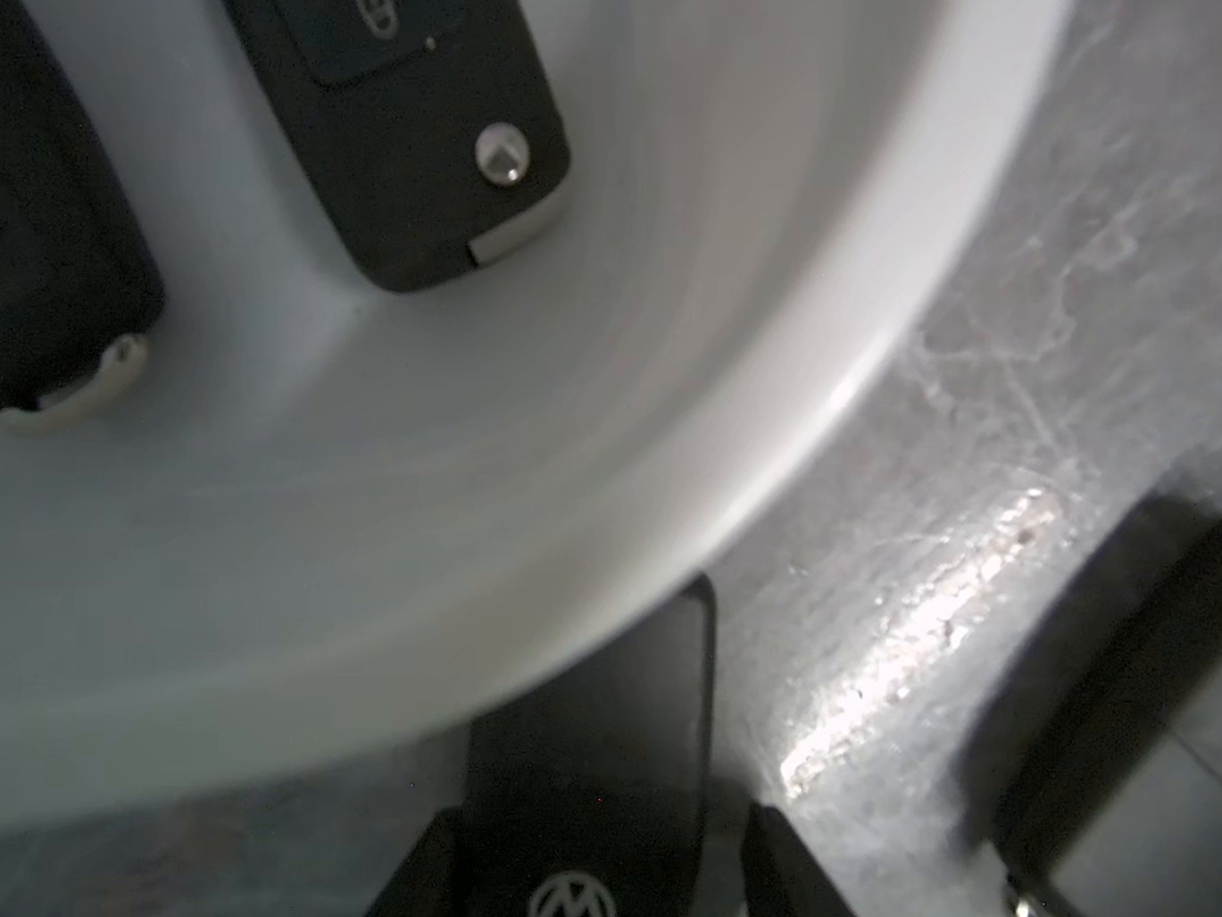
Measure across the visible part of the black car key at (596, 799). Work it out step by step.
Physical size ≈ 3.2 cm
Edge pixels: (465, 789), (705, 808)
Size in pixels = √((705 - 465)² + (808 - 789)²) = 241 px
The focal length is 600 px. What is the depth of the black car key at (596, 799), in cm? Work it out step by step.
Distance = focal length × physical size / size in pixels = 600 × 3.2 / 241 = 8.0 cm
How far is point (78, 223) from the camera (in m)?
0.077
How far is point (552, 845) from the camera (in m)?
0.079
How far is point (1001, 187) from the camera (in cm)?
9.1
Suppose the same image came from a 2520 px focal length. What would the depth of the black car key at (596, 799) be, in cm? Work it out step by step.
Distance = focal length × physical size / size in pixels = 2520 × 3.2 / 241 = 33.5 cm
